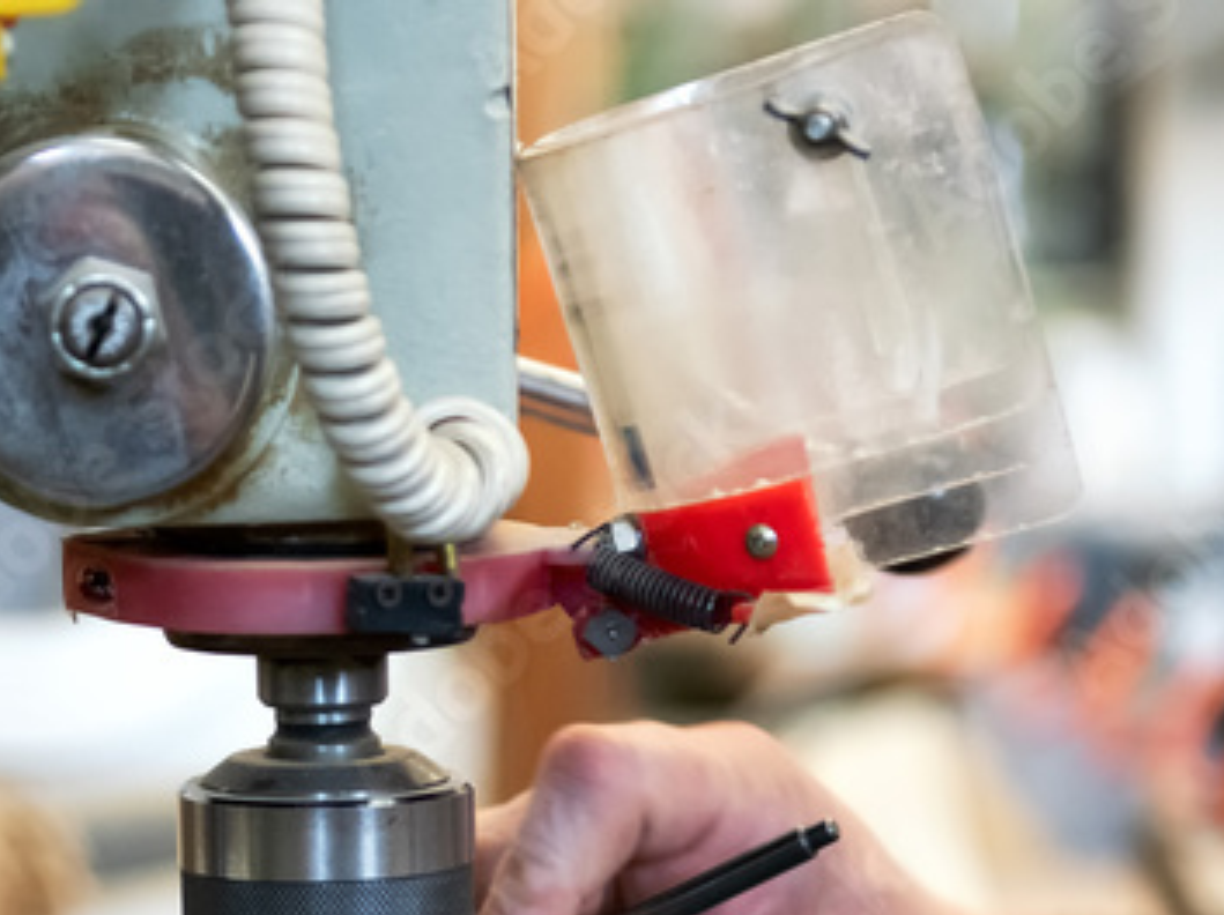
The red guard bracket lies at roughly one hundred centimetres from the camera.
